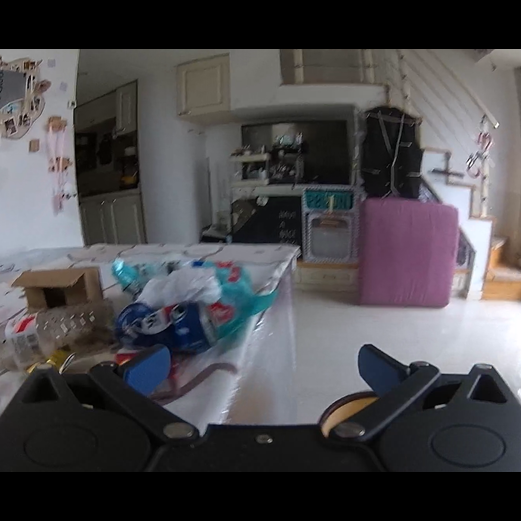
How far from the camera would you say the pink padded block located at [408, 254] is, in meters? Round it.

1.9 m

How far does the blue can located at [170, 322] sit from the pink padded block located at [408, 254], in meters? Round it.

1.9 m

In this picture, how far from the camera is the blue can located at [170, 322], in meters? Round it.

0.3 m

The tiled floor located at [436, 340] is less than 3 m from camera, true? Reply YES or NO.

YES

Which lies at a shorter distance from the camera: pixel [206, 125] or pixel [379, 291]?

pixel [379, 291]

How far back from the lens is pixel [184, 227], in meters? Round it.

2.6 m

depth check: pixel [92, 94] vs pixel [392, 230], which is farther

pixel [92, 94]

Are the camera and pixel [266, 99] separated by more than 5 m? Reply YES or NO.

NO

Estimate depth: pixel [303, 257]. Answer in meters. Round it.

2.3 m

